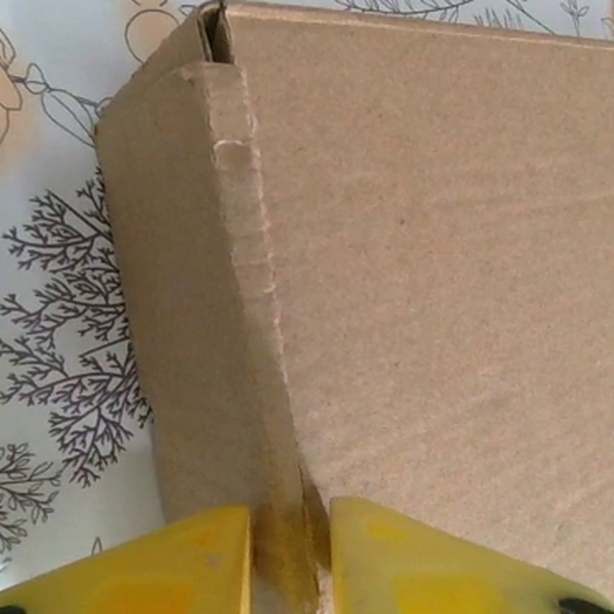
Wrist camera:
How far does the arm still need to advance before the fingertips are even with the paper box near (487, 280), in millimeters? about 36mm
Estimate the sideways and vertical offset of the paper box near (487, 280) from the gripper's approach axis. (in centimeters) 3.6cm to the right, then 2.4cm up
